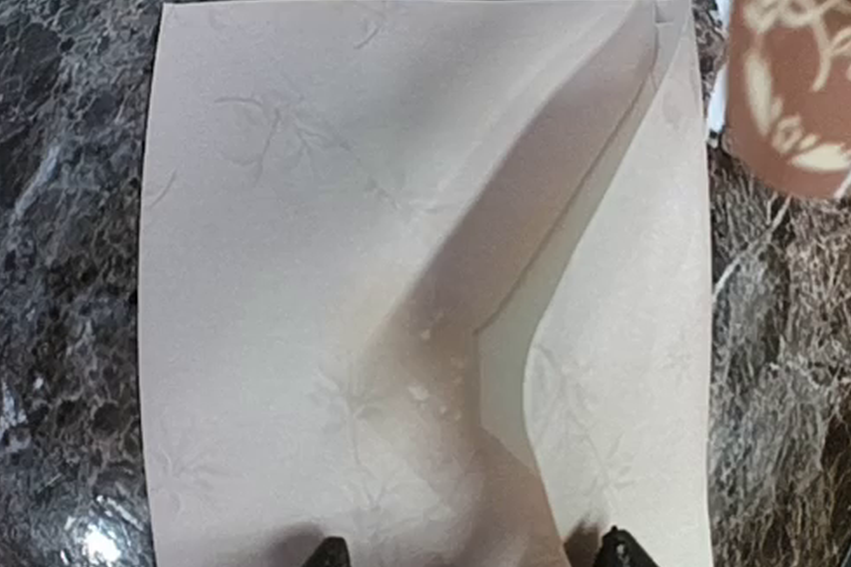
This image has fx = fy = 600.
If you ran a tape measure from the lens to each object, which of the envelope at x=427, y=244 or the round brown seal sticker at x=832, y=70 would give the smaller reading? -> the round brown seal sticker
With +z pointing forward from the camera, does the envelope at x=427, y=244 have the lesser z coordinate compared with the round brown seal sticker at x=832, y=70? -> no
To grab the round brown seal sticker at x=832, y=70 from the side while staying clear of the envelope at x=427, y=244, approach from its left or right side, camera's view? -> right
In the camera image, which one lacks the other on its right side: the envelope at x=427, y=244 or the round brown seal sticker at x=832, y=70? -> the round brown seal sticker
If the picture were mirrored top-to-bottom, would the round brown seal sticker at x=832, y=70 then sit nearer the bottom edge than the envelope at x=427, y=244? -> yes
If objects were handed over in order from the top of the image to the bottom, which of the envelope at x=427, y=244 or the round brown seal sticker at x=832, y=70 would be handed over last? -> the envelope
